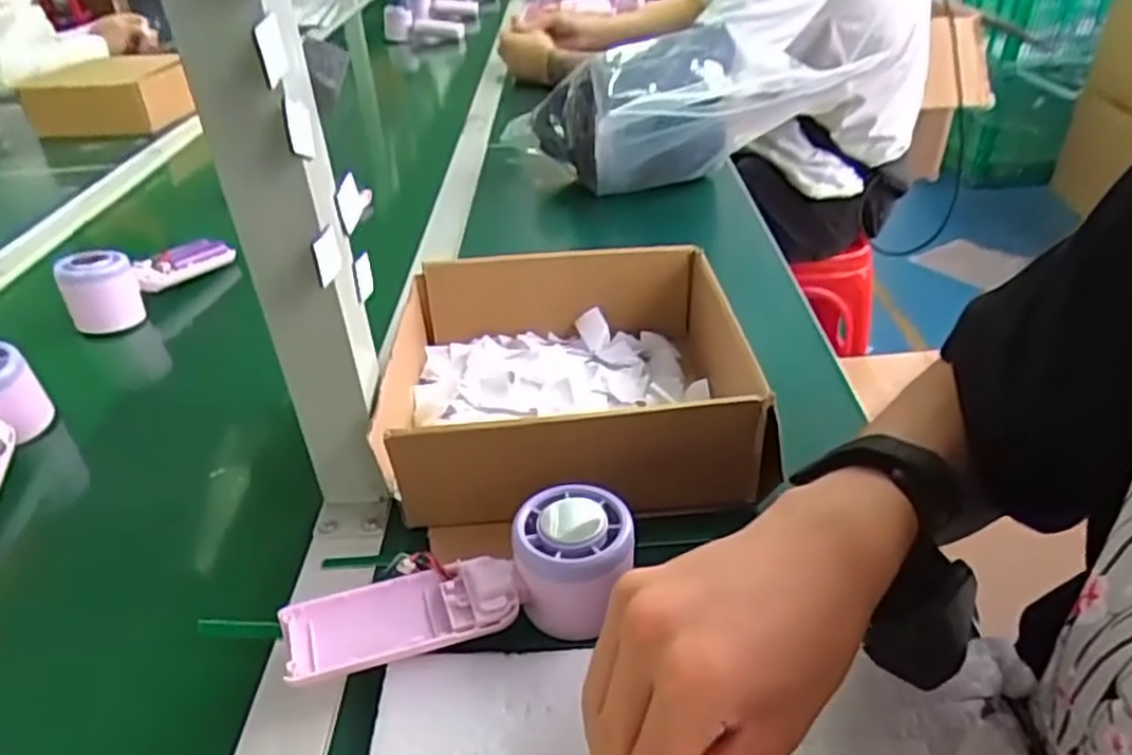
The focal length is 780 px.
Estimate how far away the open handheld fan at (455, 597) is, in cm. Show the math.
Opposite edges: (278, 611), (632, 555)
Physical span ≈ 16.7 cm
Span in pixels = √((632 − 278)² + (611 − 555)²) = 358 px
Distance from the camera = focal length × physical span ÷ span in pixels = 780 × 16.7 ÷ 358 = 36.4 cm
